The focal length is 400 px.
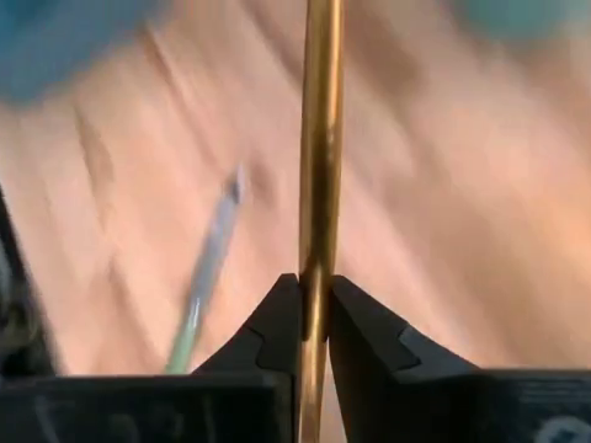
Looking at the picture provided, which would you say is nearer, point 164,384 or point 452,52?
point 164,384

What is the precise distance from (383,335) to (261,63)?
327 millimetres

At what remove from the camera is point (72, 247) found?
37.5 cm

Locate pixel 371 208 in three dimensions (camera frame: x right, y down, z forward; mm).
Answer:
(56, -10, 302)

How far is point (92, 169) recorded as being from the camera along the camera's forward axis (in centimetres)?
38.5

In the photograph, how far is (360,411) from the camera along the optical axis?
0.074 metres

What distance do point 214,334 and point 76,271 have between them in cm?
15.7

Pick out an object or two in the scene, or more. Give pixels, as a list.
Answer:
- brown-handled utensil (318, 147)

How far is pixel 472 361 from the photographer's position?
0.871 feet

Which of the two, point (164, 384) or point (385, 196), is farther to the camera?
point (385, 196)

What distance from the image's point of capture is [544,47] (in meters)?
0.289

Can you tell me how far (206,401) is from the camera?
35mm

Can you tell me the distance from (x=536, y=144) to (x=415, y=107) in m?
0.086

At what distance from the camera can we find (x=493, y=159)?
28.6 centimetres

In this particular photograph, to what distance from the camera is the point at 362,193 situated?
30.6 centimetres

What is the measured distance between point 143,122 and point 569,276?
367 millimetres

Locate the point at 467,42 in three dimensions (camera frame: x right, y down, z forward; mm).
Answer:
(130, -136, 306)

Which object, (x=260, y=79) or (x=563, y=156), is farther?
(x=260, y=79)
